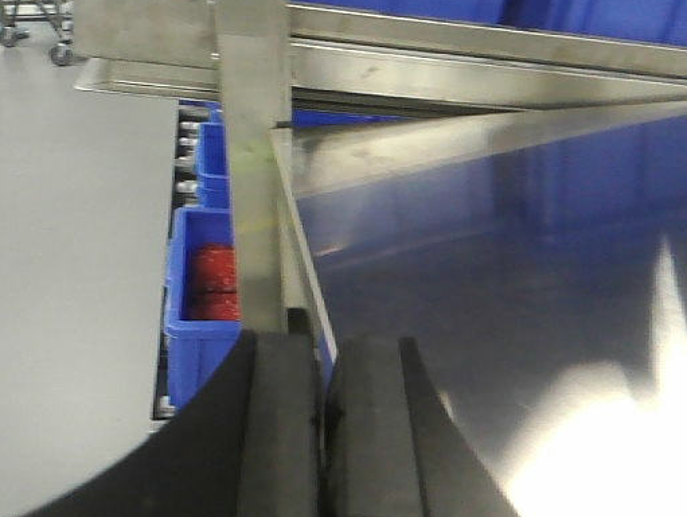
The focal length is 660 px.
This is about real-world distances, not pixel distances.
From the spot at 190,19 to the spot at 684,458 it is 1.7 ft.
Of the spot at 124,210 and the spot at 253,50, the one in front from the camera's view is the spot at 253,50.
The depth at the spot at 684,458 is 0.9 ft.
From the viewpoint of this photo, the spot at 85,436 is 4.4 ft away.
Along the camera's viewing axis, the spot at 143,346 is 5.2 ft out.
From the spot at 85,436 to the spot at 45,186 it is 3.6 ft.
